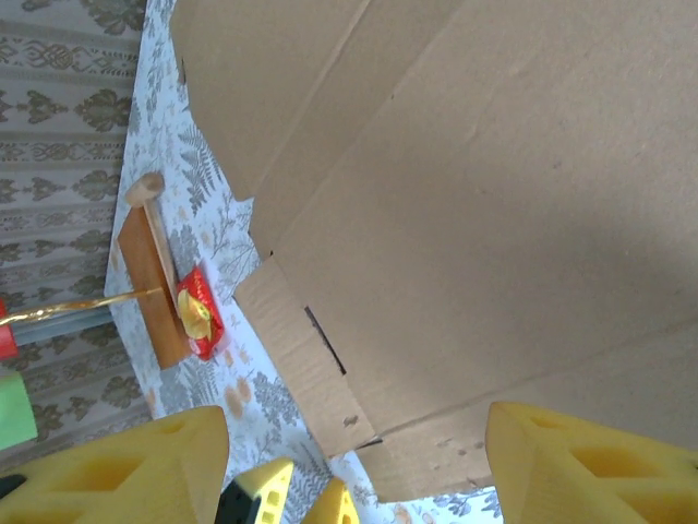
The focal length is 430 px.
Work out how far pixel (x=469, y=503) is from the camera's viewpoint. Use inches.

10.3 in.

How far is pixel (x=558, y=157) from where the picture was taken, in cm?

18.7 cm.

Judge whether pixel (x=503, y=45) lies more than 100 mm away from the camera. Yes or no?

Yes.

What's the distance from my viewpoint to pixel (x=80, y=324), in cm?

86.1 cm.

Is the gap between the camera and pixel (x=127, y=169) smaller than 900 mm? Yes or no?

Yes.

